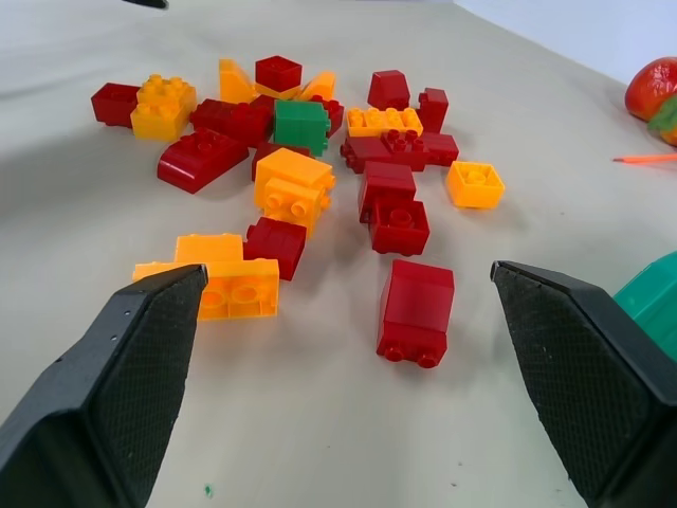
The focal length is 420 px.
The spot at (x=196, y=279) — depth? Report lengths in centimeters. Round it.

Roughly 9 cm

The spot at (x=346, y=397) — depth? Report lengths in centimeters. Round it.

Roughly 18 cm

The spot at (x=421, y=191) — depth? Report lengths in centimeters. Round it.

Roughly 30 cm

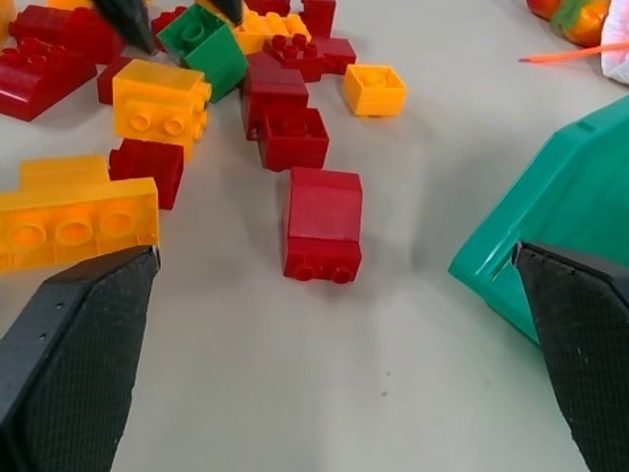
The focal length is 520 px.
The spot at (x=617, y=37) — depth? Report lengths in centimeters. Round it.

Roughly 47 cm

The spot at (x=228, y=412) — depth? Report lengths in centimeters. Round it.

Roughly 17 cm

The spot at (x=513, y=328) — depth? Report lengths in centimeters. Round it.

Roughly 22 cm

